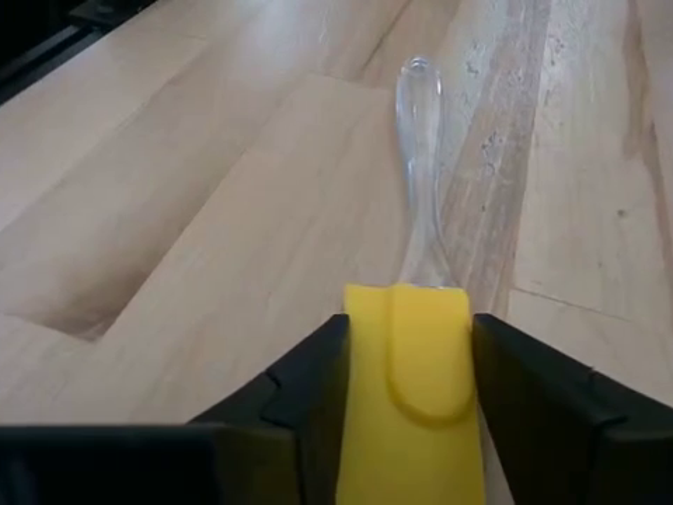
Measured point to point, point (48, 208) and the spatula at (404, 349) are 10.9 cm apart.
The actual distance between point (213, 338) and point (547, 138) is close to 13.2 cm.
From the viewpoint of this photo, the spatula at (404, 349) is 10.0 cm away.
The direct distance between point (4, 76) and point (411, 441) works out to 18.7 cm.
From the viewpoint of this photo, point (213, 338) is 11.2 cm away.
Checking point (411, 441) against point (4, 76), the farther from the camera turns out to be point (4, 76).
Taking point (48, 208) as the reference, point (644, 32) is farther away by 7.5 cm.
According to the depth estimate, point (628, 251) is 13.0 cm from the camera.
